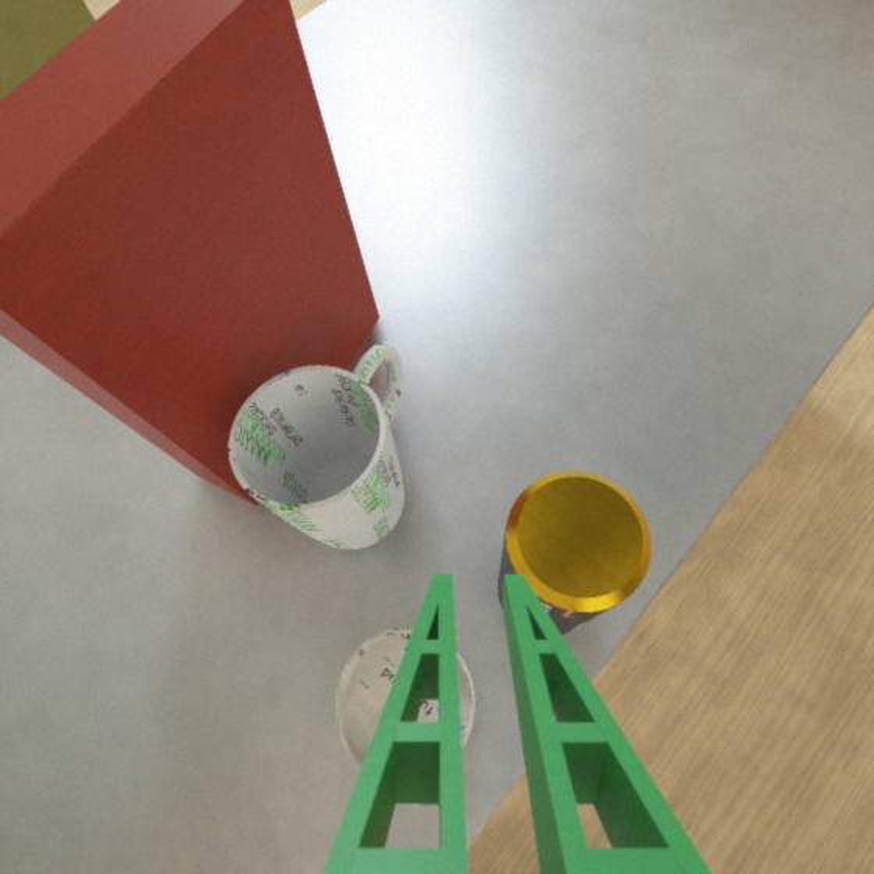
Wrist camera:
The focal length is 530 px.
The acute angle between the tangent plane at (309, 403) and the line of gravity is 2 degrees.
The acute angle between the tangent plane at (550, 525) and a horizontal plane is 0 degrees.
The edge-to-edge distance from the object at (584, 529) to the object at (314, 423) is 0.067 m.
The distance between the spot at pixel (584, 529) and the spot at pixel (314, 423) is 0.181 m.
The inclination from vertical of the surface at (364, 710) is 90 degrees.
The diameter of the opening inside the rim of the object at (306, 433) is 0.071 m.
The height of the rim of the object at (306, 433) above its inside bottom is 0.100 m.
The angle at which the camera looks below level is 65 degrees.
